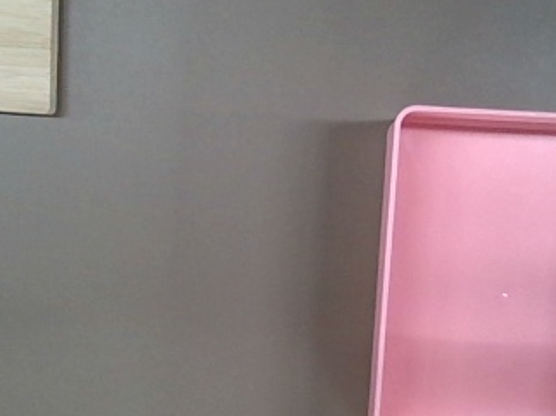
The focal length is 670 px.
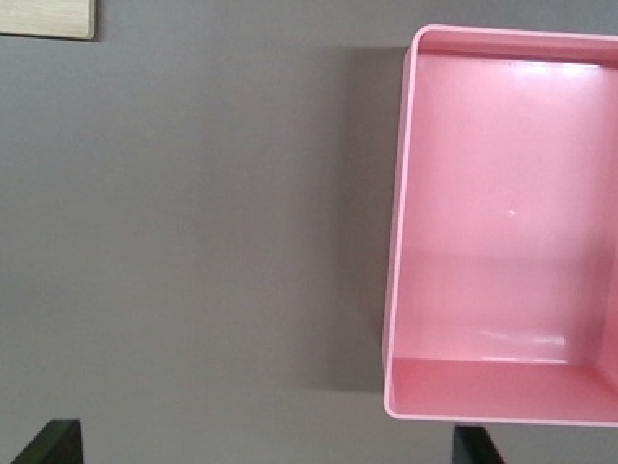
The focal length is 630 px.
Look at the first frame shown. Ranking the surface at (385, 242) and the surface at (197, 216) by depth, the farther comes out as the surface at (197, 216).
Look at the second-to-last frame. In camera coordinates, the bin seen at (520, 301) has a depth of 58.4 centimeters.
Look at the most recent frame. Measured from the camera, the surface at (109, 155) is 58.5 centimeters away.
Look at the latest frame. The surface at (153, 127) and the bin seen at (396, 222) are 23.8 centimeters apart.
